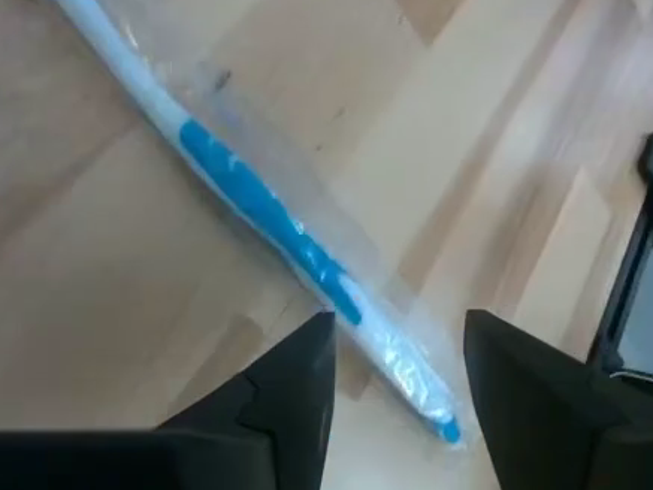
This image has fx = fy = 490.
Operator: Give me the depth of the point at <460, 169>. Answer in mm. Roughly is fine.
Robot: 156 millimeters or so.
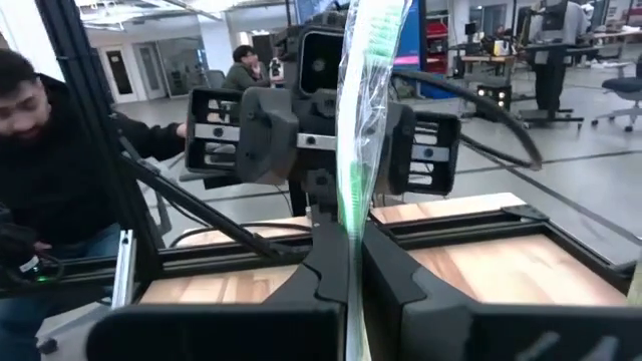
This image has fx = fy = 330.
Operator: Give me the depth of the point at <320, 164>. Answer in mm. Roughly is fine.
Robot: 225 millimeters or so.
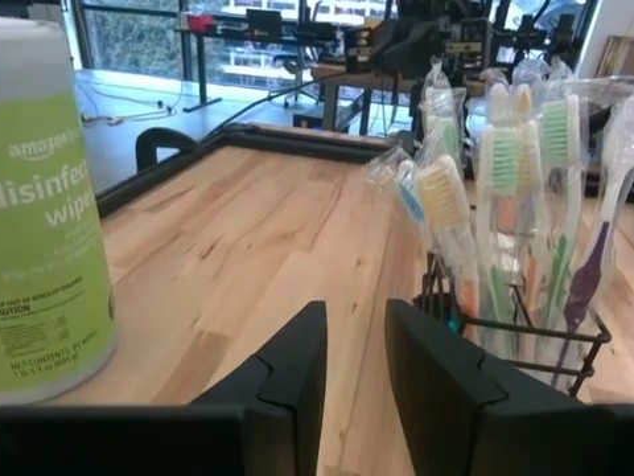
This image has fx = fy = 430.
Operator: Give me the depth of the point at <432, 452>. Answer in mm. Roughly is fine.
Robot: 74 millimeters or so.
